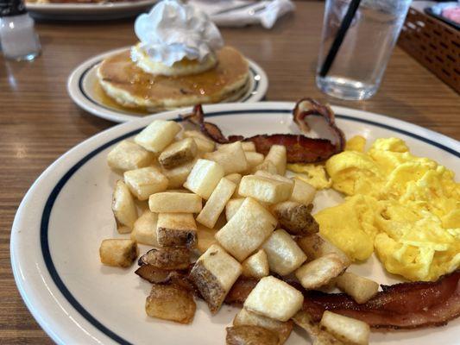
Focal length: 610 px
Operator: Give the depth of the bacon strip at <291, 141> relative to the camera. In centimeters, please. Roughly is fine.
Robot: It's roughly 38cm from the lens.
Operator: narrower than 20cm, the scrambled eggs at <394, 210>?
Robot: Yes
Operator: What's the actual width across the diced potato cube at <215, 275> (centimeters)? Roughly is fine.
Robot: About 2cm.
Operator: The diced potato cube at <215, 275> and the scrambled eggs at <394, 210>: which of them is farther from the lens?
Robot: The farther one is the scrambled eggs.
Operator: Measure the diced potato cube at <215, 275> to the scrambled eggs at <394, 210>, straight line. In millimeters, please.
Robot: That's roughly 114mm.
